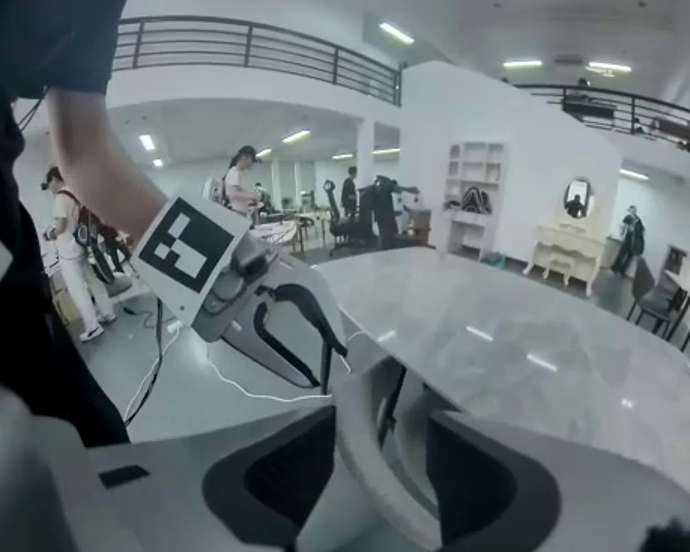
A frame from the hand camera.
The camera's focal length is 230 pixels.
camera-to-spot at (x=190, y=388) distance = 1.29 meters
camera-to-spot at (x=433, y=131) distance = 3.62 meters
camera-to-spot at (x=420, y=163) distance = 4.01 meters
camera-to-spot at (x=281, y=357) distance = 0.20 meters
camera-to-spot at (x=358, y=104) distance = 3.65 meters
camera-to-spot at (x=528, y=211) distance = 2.71 meters
